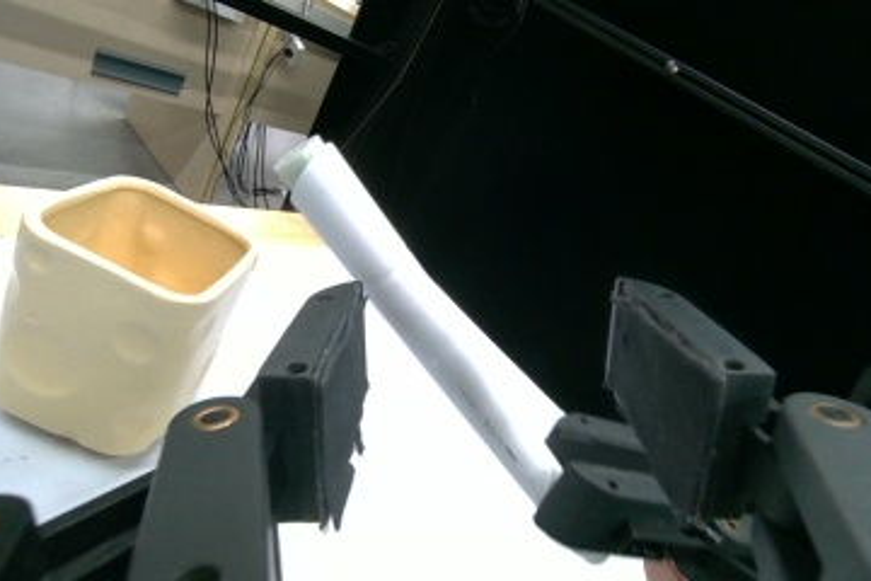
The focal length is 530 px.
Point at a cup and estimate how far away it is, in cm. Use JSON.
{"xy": [158, 308], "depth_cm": 21.5}
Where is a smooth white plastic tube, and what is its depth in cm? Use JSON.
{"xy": [511, 415], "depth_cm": 13.2}
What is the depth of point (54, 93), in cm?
181.3
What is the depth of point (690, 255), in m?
1.129
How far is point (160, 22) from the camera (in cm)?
128.9
